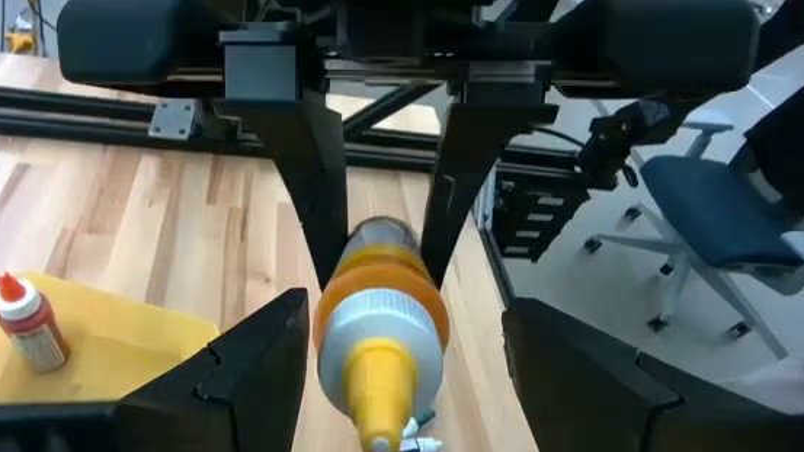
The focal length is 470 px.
(1) Are the jaws nearer the red bottle seen at [21, 304] or the yellow bottle seen at [383, 320]? Answer in a sentence.
Solution: The answer is the yellow bottle.
